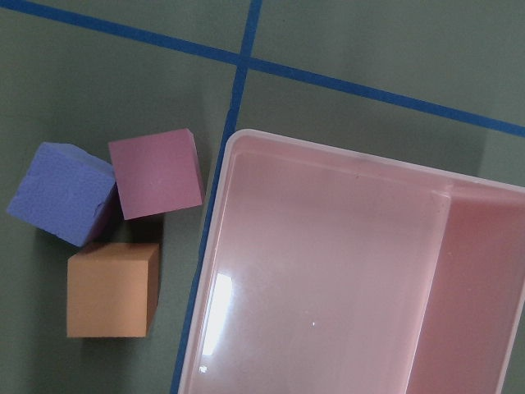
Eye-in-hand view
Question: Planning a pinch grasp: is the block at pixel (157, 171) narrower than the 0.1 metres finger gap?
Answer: yep

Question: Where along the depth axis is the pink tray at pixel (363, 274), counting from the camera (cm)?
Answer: 37.6

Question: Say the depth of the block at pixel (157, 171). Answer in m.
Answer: 0.289

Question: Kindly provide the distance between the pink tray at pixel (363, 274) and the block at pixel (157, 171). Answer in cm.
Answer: 22.2

